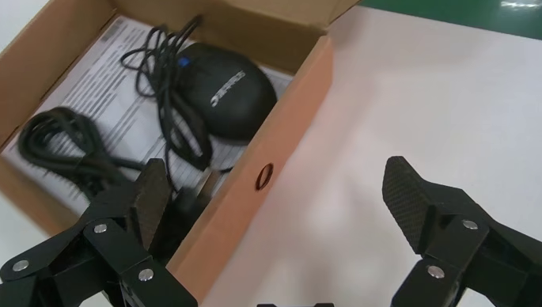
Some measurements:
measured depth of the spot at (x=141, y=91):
294 mm
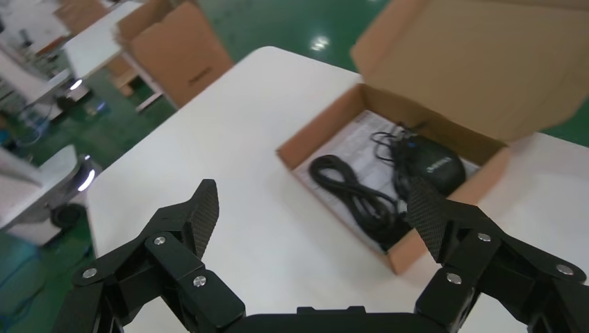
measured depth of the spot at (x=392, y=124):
461 mm
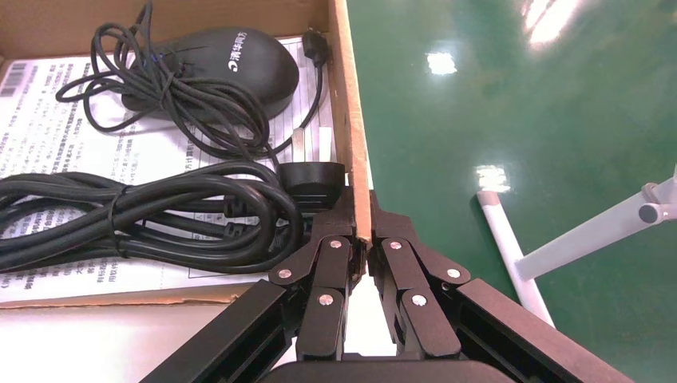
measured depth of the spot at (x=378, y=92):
1051 mm
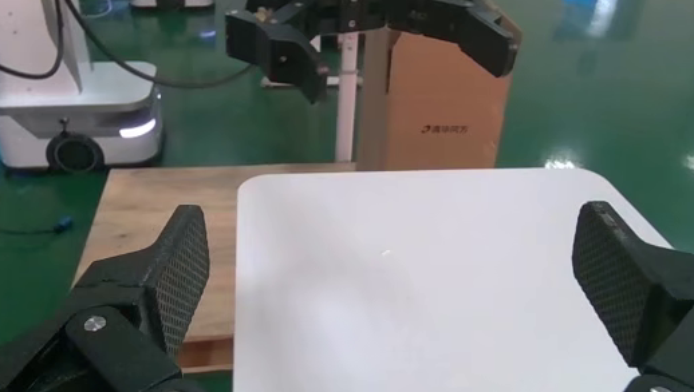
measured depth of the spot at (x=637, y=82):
3468 mm
